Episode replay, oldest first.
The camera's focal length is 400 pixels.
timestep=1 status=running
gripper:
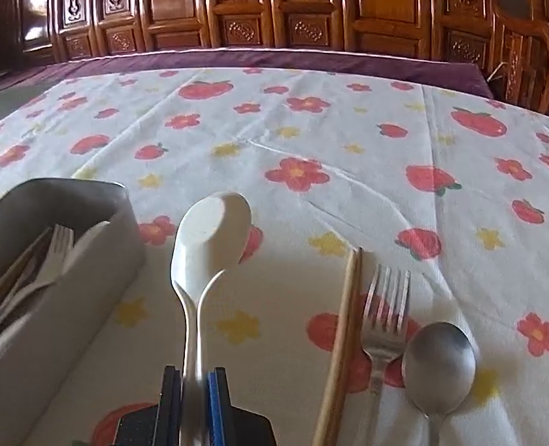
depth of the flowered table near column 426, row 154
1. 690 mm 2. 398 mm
2. 398 mm

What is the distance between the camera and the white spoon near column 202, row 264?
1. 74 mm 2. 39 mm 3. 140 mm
3. 140 mm

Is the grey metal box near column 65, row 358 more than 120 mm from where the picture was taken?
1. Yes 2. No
1. Yes

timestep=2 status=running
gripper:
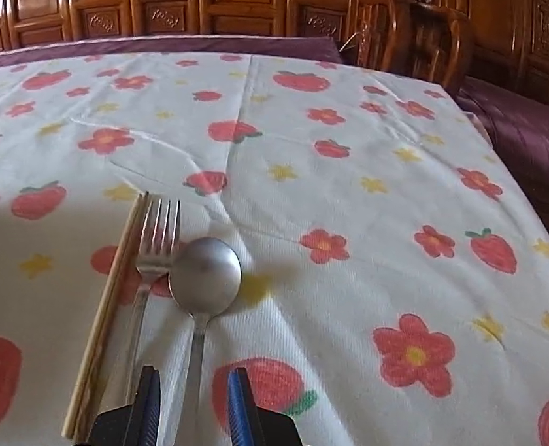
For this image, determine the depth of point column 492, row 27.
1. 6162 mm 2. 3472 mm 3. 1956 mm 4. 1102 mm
4. 1102 mm

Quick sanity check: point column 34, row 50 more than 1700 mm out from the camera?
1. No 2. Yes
1. No

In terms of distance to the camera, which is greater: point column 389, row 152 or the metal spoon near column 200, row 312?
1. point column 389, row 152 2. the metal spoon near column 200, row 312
1. point column 389, row 152

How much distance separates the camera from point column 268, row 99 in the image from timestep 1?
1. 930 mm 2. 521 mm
2. 521 mm

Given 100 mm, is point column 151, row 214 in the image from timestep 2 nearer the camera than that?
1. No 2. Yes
1. No

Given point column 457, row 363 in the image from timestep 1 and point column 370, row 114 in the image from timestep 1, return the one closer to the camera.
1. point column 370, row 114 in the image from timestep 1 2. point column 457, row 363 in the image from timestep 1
2. point column 457, row 363 in the image from timestep 1

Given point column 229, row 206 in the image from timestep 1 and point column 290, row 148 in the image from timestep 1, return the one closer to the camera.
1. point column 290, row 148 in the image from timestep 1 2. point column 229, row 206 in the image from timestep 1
2. point column 229, row 206 in the image from timestep 1

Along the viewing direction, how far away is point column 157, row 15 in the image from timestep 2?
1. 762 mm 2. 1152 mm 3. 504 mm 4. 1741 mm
2. 1152 mm

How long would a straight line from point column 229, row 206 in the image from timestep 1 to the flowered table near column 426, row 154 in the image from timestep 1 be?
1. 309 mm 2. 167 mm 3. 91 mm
1. 309 mm

